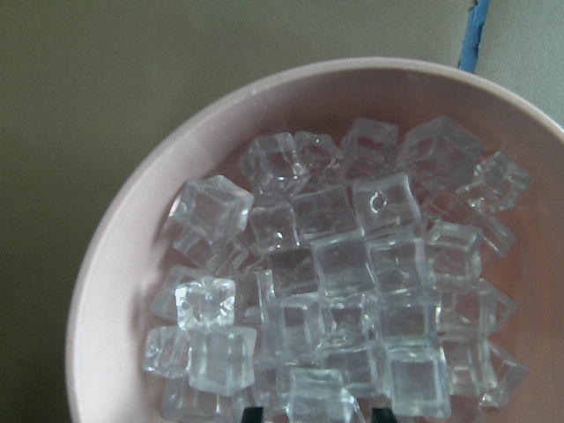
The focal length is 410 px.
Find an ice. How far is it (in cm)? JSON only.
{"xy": [220, 367], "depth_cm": 16.9}
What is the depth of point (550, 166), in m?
0.149
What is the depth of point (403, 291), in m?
0.173
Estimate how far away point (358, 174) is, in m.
0.177
